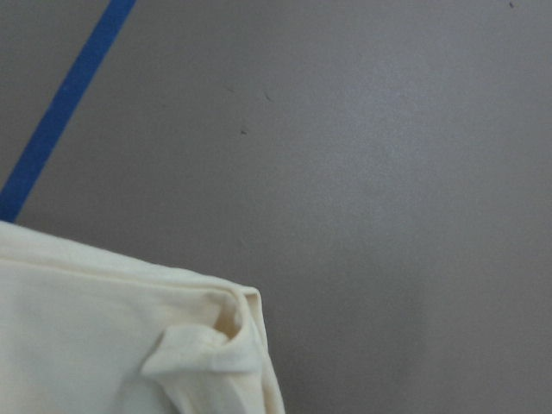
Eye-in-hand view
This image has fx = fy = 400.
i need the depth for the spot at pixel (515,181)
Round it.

20 centimeters.

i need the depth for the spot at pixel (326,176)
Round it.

18 centimeters.

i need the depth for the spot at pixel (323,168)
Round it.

18 centimeters.

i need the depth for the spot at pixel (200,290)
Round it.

14 centimeters.

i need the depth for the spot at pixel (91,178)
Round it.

16 centimeters.

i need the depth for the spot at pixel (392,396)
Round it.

17 centimeters.

